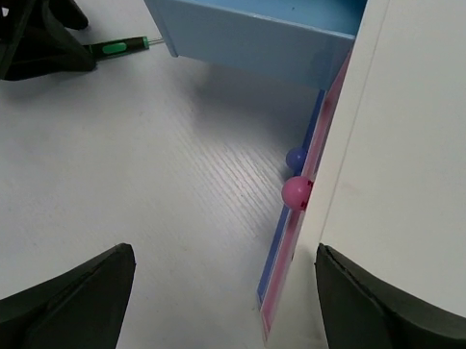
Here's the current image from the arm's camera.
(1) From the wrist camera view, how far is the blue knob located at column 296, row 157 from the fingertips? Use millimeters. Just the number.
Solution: 155
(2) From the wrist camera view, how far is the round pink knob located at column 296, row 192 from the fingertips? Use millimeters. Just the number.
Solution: 67
